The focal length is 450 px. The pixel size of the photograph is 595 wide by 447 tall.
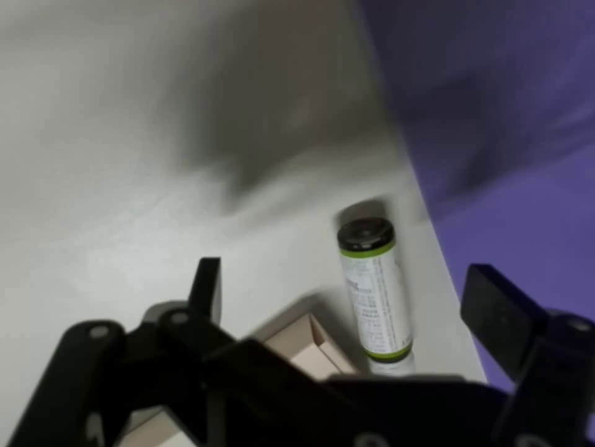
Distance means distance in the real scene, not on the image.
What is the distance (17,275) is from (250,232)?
107mm

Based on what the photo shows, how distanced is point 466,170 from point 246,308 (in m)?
0.117

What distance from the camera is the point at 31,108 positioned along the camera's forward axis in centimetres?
16.9

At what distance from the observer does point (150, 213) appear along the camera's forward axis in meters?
0.192

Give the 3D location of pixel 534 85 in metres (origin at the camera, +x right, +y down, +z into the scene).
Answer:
(0.094, -0.055, 0.190)

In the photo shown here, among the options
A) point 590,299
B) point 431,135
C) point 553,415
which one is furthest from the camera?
point 590,299

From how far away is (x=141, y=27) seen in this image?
16.3 centimetres

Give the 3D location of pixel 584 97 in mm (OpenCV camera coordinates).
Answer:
(115, -51, 194)

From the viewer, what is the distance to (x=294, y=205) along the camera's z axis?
200 mm

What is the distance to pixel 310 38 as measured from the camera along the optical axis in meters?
0.173

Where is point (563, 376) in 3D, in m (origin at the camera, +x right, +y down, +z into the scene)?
(0.052, 0.030, 0.093)

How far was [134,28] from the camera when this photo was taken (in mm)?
163

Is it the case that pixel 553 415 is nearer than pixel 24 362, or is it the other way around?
pixel 553 415

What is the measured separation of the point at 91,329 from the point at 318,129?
120 mm

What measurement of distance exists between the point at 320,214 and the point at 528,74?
0.324ft

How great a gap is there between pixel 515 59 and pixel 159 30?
5.41 inches

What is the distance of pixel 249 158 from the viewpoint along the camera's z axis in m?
0.188

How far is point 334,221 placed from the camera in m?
0.205

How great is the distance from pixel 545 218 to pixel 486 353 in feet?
0.247

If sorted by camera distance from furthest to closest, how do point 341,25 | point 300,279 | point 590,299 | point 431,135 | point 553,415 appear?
point 590,299 → point 300,279 → point 431,135 → point 341,25 → point 553,415

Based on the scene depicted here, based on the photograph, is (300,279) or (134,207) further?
(300,279)

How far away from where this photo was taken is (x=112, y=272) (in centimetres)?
20.1

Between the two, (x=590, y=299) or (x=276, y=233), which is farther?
(x=590, y=299)
